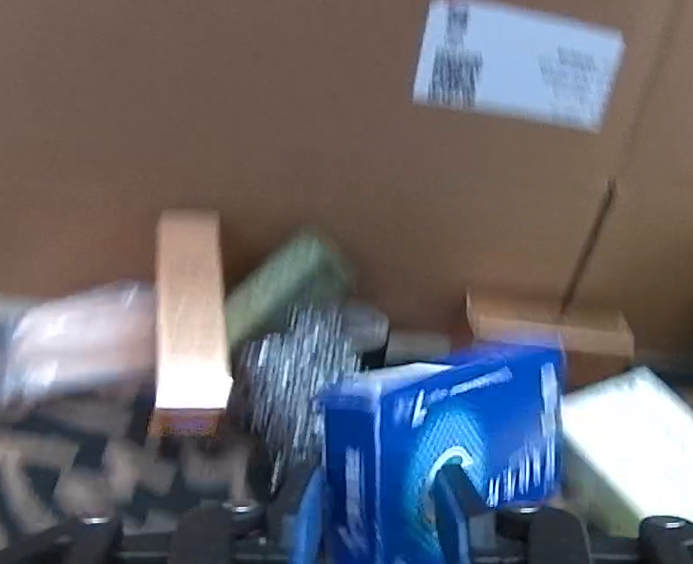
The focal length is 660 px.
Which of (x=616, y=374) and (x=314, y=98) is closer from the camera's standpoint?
(x=314, y=98)

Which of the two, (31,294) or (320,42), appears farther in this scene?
(31,294)

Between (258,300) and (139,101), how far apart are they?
9.1cm

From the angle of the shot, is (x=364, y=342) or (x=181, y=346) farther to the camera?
(x=364, y=342)

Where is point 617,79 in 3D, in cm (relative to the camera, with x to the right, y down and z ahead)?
(11.0, -8.4, 24.9)

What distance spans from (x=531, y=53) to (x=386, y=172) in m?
0.07

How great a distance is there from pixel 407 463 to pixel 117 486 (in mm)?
119

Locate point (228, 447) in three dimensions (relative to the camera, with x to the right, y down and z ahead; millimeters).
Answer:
(-43, 59, 233)

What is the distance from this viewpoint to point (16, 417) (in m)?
0.22

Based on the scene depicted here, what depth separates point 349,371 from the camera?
0.745 ft

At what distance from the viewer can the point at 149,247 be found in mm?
274

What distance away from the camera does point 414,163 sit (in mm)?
264

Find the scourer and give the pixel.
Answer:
(299, 377)

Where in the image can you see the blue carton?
[446, 453]

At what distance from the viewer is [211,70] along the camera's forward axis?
0.770 ft

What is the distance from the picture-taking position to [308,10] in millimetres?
225

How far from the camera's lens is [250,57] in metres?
0.23

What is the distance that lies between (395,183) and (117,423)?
0.14 metres

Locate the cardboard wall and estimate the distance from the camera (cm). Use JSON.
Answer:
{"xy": [197, 8], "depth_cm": 22.0}

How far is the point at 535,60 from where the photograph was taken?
0.24 metres
